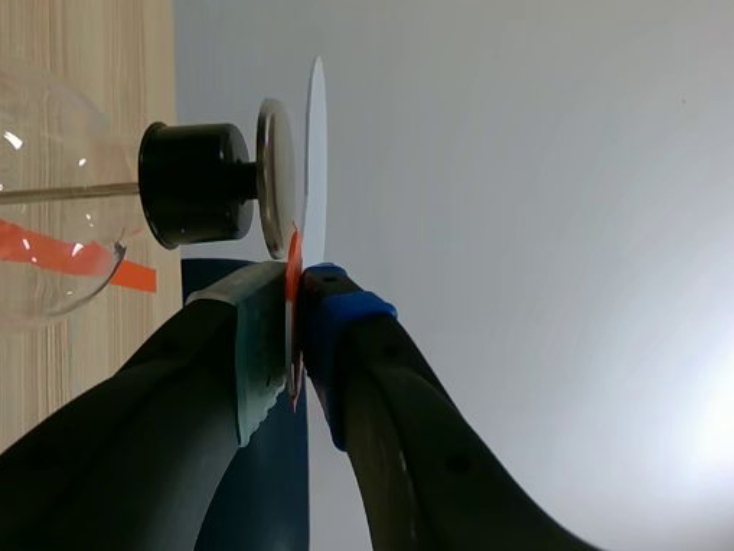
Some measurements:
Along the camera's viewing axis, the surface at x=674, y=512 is 1.88 meters out.
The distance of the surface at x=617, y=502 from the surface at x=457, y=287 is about 1.09 meters.
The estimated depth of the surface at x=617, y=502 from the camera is 1.84 meters.
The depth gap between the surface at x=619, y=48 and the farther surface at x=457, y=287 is 0.29 meters.
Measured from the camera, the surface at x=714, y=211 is 1.18 meters away.
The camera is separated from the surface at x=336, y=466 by 1.75 meters.
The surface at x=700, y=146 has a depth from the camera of 1.10 meters.
